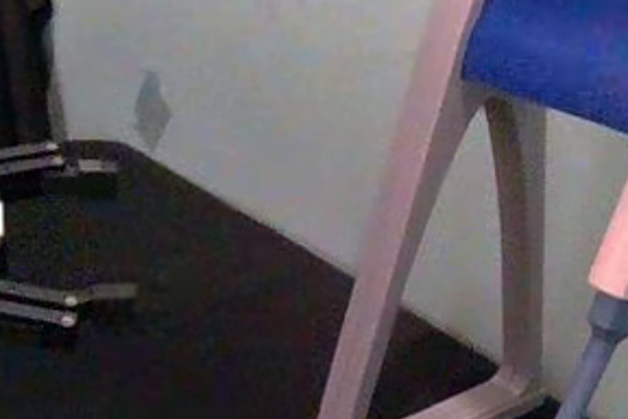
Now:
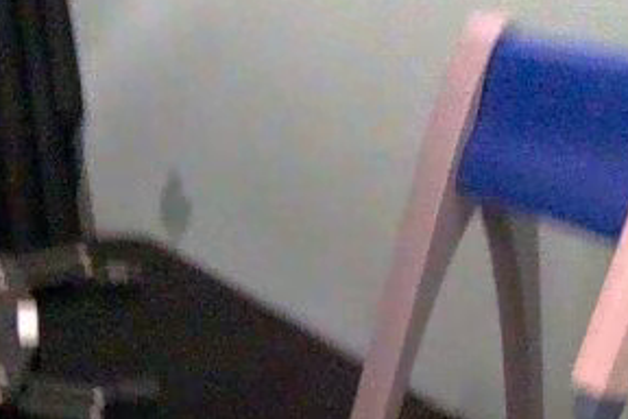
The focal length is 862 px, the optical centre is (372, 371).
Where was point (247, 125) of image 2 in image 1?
[229, 20]
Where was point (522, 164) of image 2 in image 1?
[536, 48]
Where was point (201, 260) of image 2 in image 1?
[180, 168]
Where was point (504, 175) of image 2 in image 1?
[515, 59]
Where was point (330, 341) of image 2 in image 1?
[316, 253]
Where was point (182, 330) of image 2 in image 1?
[160, 239]
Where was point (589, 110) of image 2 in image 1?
out of view
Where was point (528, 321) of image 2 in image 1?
[530, 229]
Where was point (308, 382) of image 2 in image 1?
[293, 295]
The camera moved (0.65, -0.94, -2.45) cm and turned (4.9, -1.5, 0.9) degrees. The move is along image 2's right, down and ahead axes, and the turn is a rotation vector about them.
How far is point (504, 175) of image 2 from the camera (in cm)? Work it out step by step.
In image 1: (515, 59)
Lens distortion: small
Without the rotation = (515, 59) rotated by (-4.9, 1.5, -0.9) degrees = (530, 137)
Parallax in y = 137 - 175 = -38 px
Pixels from centre = 137 - 371 = -234 px
Depth = (focal length * move down - pixels from centre * move ahead) / parallax = (862 * (-0.94) - (-234) * (-2.45)) / (-38) = (-810.28 - 573.3) / (-38) = -1383.58 / (-38) = 36.4 cm
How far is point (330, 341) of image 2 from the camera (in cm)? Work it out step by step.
In image 1: (316, 253)
Lens distortion: small
Without the rotation = (316, 253) rotated by (-4.9, 1.5, -0.9) degrees = (338, 328)
Parallax in y = 328 - 341 = -13 px
Pixels from centre = 328 - 371 = -43 px
Depth = (focal length * move down - pixels from centre * move ahead) / parallax = (862 * (-0.94) - (-43) * (-2.45)) / (-13) = (-810.28 - 105.35) / (-13) = -915.63 / (-13) = 70.4 cm
